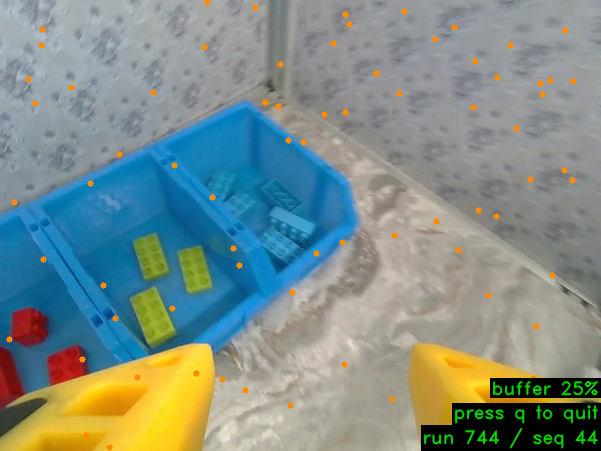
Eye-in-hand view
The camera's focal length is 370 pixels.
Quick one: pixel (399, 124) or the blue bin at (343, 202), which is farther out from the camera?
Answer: Pixel (399, 124) is further away.
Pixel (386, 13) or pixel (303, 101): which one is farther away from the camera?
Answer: The more distant is pixel (303, 101).
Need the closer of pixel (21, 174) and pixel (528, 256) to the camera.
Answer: Closer: pixel (21, 174)
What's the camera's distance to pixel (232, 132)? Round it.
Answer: Somewhere near 21 in.
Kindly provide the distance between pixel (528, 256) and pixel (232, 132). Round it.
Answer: 21 in
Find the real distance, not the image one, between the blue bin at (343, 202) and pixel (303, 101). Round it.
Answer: Close to 15 in.
